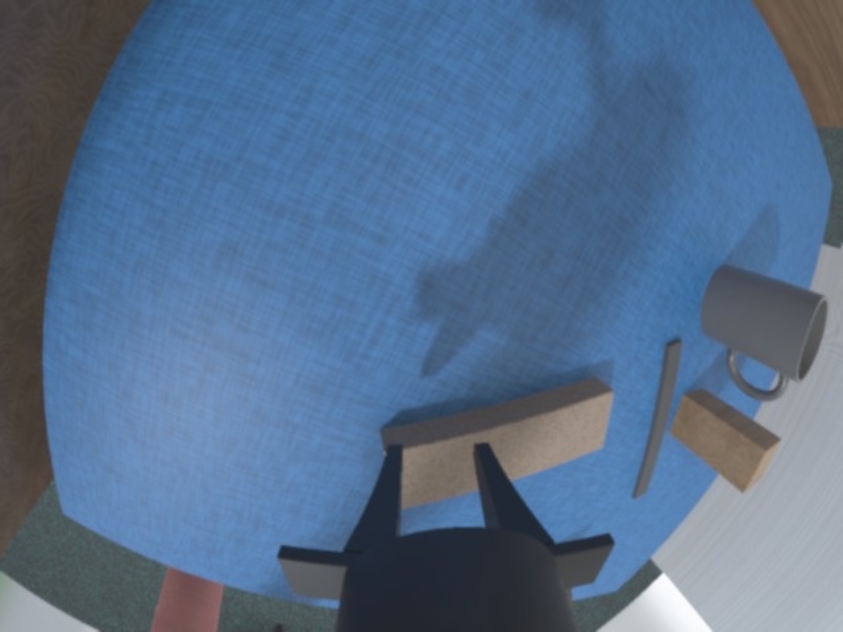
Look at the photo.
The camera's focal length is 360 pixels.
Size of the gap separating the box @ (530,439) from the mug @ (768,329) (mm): 124
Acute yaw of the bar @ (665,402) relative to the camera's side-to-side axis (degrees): 81
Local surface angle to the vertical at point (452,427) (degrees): 0
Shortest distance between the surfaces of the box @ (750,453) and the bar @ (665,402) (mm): 14
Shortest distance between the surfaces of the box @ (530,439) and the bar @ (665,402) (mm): 74
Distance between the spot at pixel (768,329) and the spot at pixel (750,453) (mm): 100
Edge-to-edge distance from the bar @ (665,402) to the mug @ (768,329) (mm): 33
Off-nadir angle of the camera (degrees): 22
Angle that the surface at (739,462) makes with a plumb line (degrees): 0
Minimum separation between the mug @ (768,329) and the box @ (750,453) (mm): 18
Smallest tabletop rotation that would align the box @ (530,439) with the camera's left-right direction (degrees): 6
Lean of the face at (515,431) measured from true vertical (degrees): 90
